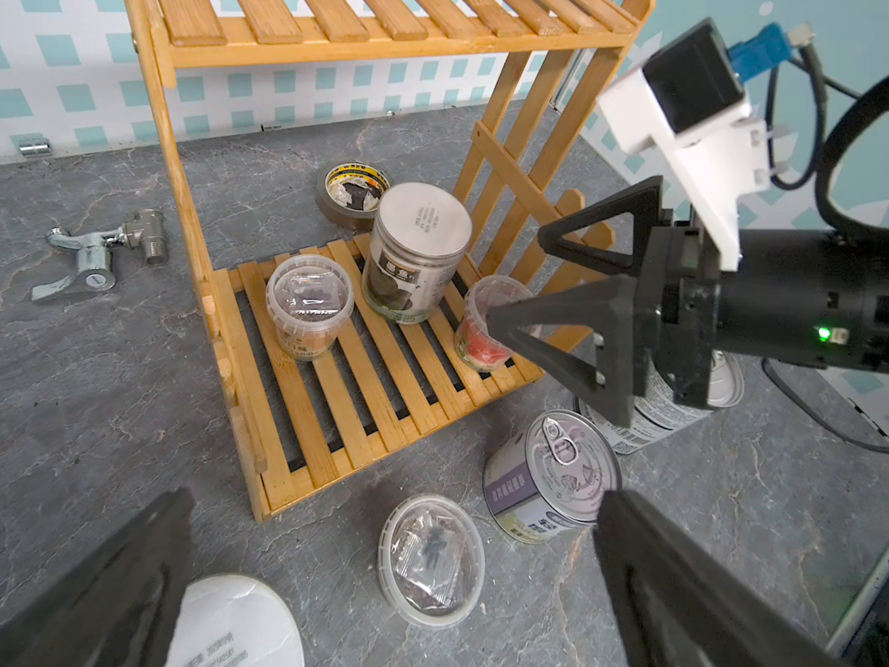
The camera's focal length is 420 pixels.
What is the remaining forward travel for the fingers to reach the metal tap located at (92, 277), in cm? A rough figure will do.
27 centimetres from the fingertips.
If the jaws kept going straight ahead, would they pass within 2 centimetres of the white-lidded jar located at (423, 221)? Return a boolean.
false
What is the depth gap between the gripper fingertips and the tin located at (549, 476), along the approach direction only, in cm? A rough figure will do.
Roughly 14 centimetres.
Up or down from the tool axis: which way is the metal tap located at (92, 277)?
Move the gripper down.
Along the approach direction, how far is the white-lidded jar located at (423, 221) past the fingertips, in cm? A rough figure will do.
Estimated 28 centimetres.
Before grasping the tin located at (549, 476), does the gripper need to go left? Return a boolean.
false
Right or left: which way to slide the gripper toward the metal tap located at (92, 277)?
Left!
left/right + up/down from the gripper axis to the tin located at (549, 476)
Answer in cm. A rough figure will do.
The gripper should go 11 centimetres right and 16 centimetres down.
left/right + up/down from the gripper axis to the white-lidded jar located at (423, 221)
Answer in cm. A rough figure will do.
It's 3 centimetres right and 3 centimetres down.
